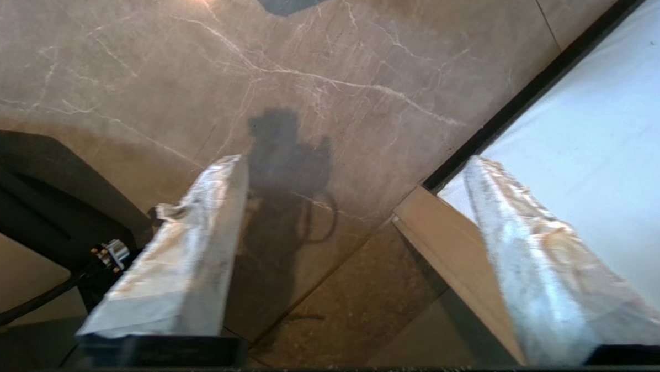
Looking at the spot at pixel (46, 11) and the spot at pixel (298, 188), the one further back is the spot at pixel (298, 188).
Seen from the camera, the spot at pixel (444, 69) lies at a depth of 24 inches.
Between the spot at pixel (76, 184) and the spot at pixel (444, 69), the distance is 24 inches.
The distance between the camera and the spot at pixel (525, 102) comes out to 26 inches.
